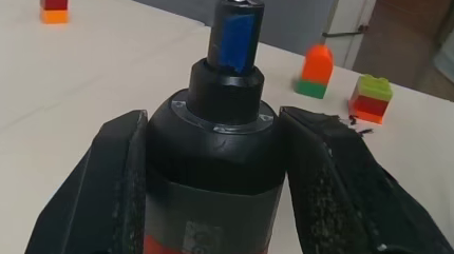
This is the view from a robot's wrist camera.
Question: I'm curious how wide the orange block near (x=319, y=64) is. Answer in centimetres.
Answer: 3.1

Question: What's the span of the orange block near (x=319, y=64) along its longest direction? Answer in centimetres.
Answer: 4.4

